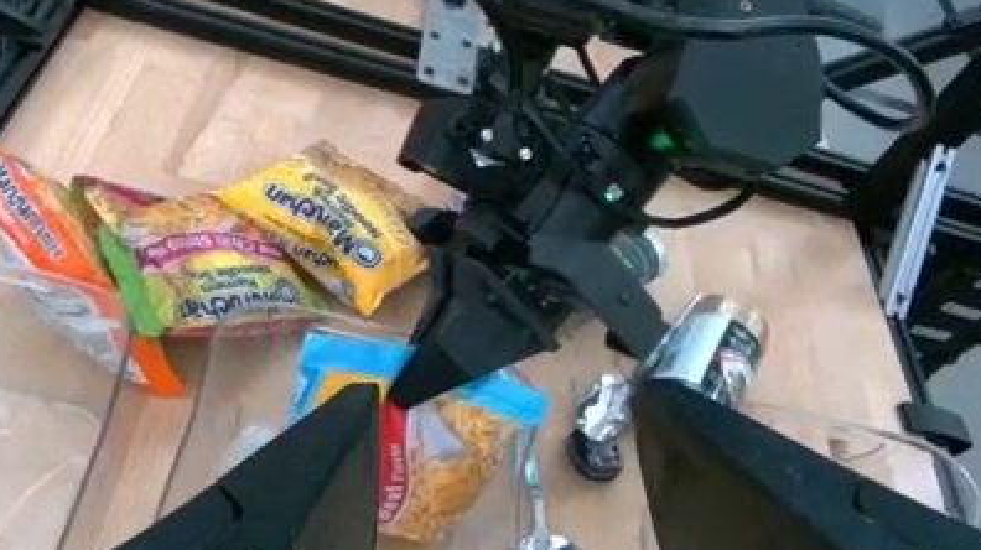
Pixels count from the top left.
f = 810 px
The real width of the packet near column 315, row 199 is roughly 12 cm.
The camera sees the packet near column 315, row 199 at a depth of 52 cm.
